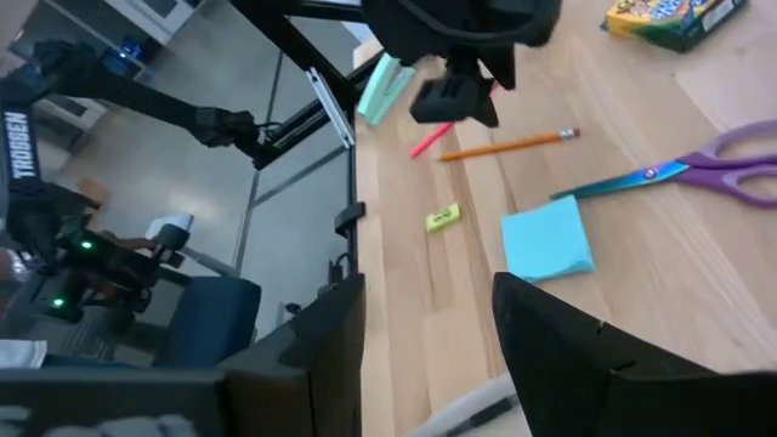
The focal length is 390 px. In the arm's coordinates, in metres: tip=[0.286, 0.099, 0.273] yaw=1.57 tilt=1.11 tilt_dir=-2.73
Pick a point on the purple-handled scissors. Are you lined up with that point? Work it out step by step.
Purple-handled scissors: at (705, 170)
Going straight down, the gripper lands at: (640, 414)
Offset right in the image ~ 0.109 m
Offset up in the image ~ 0.176 m
Image right, in the arm's axes = (cos(yaw), sin(yaw)) = (cos(1.57), sin(1.57)) = (0.001, 1.000)
Image up, in the arm's axes = (-sin(yaw), cos(yaw)) = (-1.000, 0.001)
Move = offset right * image right + offset up * image up = 0.109 * (0.001, 1.000) + 0.176 * (-1.000, 0.001) = (-0.176, 0.109) m
New position = tip + move = (0.286, 0.099) + (-0.176, 0.109) = (0.110, 0.208) m
Length of the move = sqrt((-0.176)**2 + 0.109**2) = 0.207 m
Lined up (within 0.02 m)? 0.207 >= 0.02, so no
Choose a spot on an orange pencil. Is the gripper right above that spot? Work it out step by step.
Orange pencil: at (567, 134)
Going straight down, the gripper lands at: (640, 414)
Offset right in the image ~ 0.019 m (measured parallel to the ground, though from here the point appears left of the landing spot)
Offset up in the image ~ 0.279 m
Image right, in the arm's axes = (cos(yaw), sin(yaw)) = (cos(1.57), sin(1.57)) = (0.001, 1.000)
Image up, in the arm's axes = (-sin(yaw), cos(yaw)) = (-1.000, 0.001)
Move = offset right * image right + offset up * image up = 0.019 * (0.001, 1.000) + 0.279 * (-1.000, 0.001) = (-0.279, 0.019) m
New position = tip + move = (0.286, 0.099) + (-0.279, 0.019) = (0.007, 0.118) m
Length of the move = sqrt((-0.279)**2 + 0.019**2) = 0.280 m
Lined up (within 0.02 m)? 0.280 >= 0.02, so no
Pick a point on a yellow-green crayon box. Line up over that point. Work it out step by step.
Yellow-green crayon box: at (673, 23)
Going straight down, the gripper lands at: (640, 414)
Offset right in the image ~ 0.145 m
Offset up in the image ~ 0.335 m
Image right, in the arm's axes = (cos(yaw), sin(yaw)) = (cos(1.57), sin(1.57)) = (0.001, 1.000)
Image up, in the arm's axes = (-sin(yaw), cos(yaw)) = (-1.000, 0.001)
Move = offset right * image right + offset up * image up = 0.145 * (0.001, 1.000) + 0.335 * (-1.000, 0.001) = (-0.335, 0.145) m
New position = tip + move = (0.286, 0.099) + (-0.335, 0.145) = (-0.049, 0.244) m
Length of the move = sqrt((-0.335)**2 + 0.145**2) = 0.365 m
Lined up before the move (within 0.02 m)? 0.365 >= 0.02, so no
